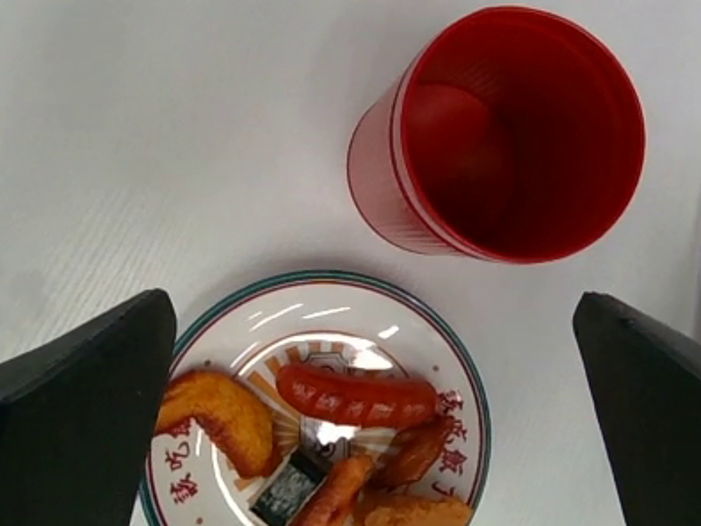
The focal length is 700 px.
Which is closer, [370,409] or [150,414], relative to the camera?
[150,414]

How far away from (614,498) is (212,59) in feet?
1.22

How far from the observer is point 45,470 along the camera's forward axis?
0.10 meters

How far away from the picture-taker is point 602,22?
436 millimetres

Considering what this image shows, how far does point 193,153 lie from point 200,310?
3.55 inches

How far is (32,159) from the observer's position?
0.39 metres

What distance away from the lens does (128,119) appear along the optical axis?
15.64 inches

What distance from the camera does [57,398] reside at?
0.10 m

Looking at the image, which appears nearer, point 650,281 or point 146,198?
point 146,198

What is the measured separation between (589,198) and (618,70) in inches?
2.37

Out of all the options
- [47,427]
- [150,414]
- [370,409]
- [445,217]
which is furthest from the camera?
[445,217]

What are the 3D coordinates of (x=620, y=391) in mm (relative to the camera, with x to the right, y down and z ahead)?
(49, 23, 125)

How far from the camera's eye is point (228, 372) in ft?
1.32

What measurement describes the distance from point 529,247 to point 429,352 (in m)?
0.12

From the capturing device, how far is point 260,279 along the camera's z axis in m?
0.41

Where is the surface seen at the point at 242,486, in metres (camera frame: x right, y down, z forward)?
(-0.061, 0.127, 0.407)

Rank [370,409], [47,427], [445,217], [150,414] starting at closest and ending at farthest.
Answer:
1. [47,427]
2. [150,414]
3. [370,409]
4. [445,217]

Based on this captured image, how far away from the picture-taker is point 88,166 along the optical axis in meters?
0.40

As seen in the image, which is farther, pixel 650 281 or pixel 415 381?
pixel 650 281

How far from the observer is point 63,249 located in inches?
15.54

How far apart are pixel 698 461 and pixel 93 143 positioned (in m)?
0.37

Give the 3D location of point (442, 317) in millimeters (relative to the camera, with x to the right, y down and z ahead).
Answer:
(56, 33, 426)

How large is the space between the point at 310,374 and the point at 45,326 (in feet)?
0.49
